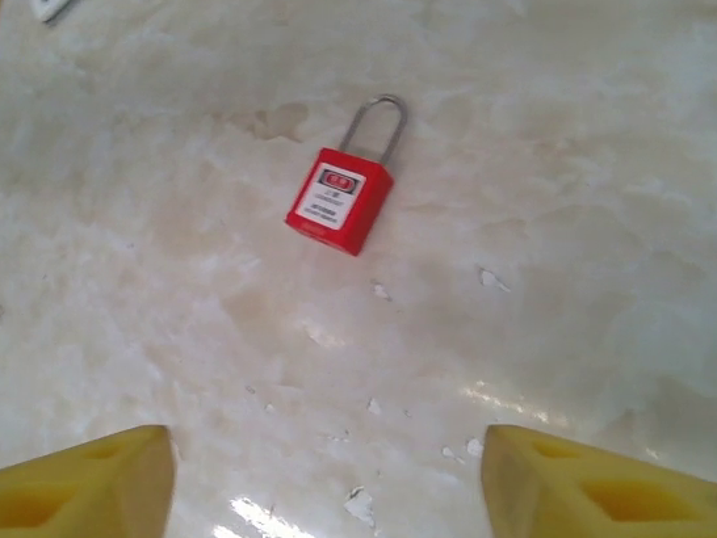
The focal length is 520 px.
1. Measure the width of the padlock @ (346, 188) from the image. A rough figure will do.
0.04 m wide.
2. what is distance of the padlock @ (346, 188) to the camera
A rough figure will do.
Roughly 0.26 m.
